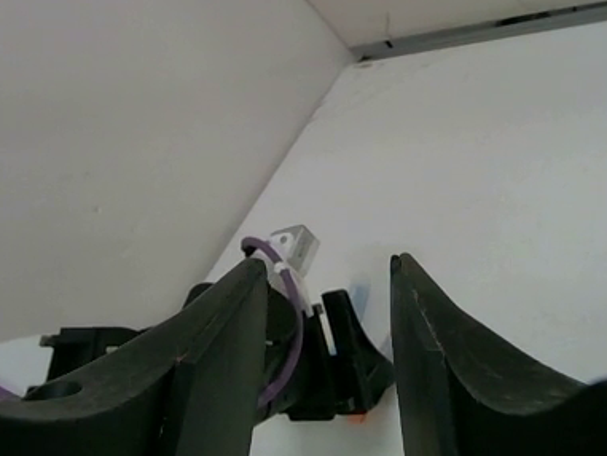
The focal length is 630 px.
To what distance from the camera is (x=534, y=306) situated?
0.528m

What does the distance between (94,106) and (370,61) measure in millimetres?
433

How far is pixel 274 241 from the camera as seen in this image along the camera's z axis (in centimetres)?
50.6

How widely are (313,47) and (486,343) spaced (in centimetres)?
97.8

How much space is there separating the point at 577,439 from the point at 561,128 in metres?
0.657

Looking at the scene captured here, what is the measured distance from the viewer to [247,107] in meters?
0.958

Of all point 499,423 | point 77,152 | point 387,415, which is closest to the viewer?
point 499,423

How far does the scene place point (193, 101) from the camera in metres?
0.905

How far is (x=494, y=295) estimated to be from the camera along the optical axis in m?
0.563

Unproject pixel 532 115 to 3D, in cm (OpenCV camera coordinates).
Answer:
(25.3, -12.4, 67.1)

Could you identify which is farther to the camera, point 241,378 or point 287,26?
point 287,26

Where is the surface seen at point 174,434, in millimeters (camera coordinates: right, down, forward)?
(-14, 23, 73)

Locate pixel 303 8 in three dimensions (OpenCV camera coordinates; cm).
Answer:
(0.0, -35.4, 99.8)

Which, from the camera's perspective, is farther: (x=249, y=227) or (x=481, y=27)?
(x=249, y=227)

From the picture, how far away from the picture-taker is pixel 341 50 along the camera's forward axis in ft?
3.458

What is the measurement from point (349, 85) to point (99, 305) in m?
0.494

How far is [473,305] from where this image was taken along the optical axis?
57.2 cm

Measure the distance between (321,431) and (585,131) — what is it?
1.278 ft

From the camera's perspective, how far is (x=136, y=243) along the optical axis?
2.883 ft

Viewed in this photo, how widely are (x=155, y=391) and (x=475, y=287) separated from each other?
0.538m

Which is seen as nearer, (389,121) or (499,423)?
(499,423)

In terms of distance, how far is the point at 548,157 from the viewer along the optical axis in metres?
0.619

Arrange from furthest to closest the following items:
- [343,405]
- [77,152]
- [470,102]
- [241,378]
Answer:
[77,152] → [470,102] → [343,405] → [241,378]
